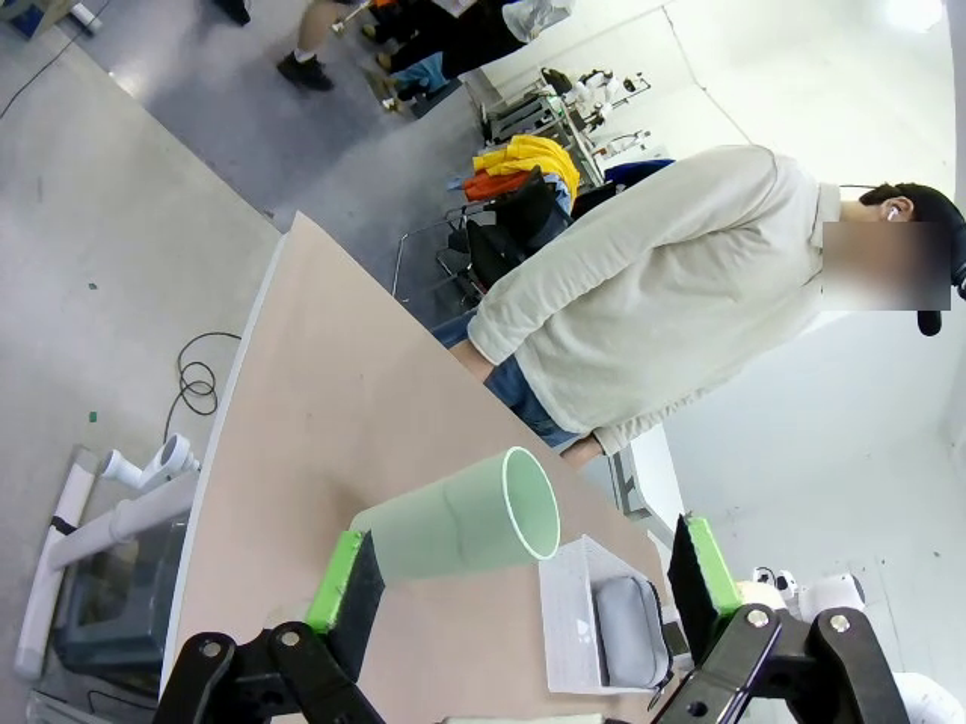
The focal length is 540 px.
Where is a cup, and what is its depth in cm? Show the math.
Location: (461, 522)
Edges: (440, 480), (480, 572)
Span in the image = sqrt((480 - 440)**2 + (572 - 480)**2) = 100 px
Real span ~ 7.5 cm
Distance = focal length * real span / span in the image = 540 * 7.5 / 100 = 40.5 cm
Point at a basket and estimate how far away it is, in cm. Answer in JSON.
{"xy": [581, 619], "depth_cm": 64.8}
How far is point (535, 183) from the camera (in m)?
2.43
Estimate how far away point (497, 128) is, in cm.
499.0
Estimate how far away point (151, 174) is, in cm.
134.6
